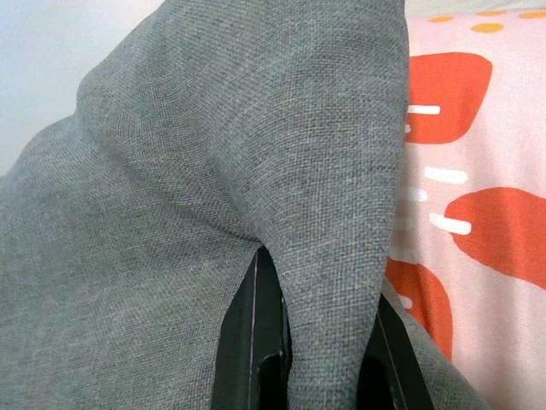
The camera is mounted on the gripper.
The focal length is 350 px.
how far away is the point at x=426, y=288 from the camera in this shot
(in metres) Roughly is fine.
That's 0.14 m.

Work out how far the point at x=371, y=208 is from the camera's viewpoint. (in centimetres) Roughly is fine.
It's 7 cm away.

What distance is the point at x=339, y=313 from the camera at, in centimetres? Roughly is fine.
Estimated at 6 cm.

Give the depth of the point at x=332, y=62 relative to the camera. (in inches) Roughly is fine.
I'd say 3 in.

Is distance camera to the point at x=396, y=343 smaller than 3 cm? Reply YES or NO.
NO.

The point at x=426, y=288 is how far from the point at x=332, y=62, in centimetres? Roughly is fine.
I'd say 11 cm.

